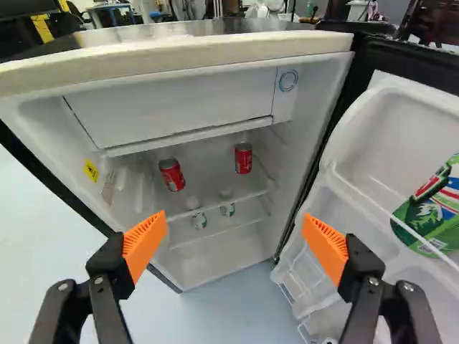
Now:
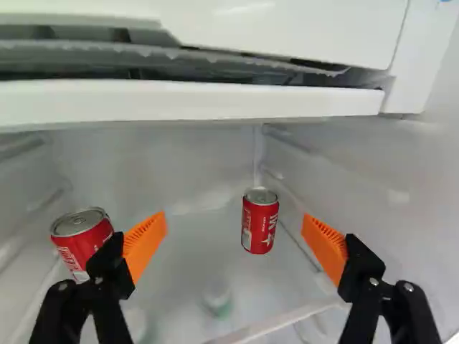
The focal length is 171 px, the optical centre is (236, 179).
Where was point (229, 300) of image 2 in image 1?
[231, 193]
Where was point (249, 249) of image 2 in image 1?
[239, 171]
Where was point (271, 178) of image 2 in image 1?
[251, 134]
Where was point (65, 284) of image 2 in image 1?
on the gripper
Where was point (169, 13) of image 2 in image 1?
[213, 121]
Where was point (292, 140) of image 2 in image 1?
hidden
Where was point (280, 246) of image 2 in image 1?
[255, 170]
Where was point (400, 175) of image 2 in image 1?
[287, 140]
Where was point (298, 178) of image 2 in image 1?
[262, 136]
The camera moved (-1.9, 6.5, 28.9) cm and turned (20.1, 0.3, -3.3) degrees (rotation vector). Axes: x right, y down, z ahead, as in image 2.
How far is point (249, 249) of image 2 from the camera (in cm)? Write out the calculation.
Match in image 1: (239, 171)
Lens distortion: small
With the camera's turn undone = (239, 171) rotated by (-20.1, -0.3, 3.3) degrees = (237, 233)
Parallax in y = 233 - 249 = -16 px
Pixels from centre = 233 - 179 = 54 px
Depth = (focal length * move down - pixels from centre * move ahead) / parallax = (171 * 6.5 - 54 * 28.9) / (-16) = (1111.5 - 1560.6) / (-16) = -449.1 / (-16) = 28.1 cm
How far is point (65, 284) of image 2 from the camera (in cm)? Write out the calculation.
Match in image 1: it moves with the camera, so can't triangulate
Depth ≈ 9.8 cm
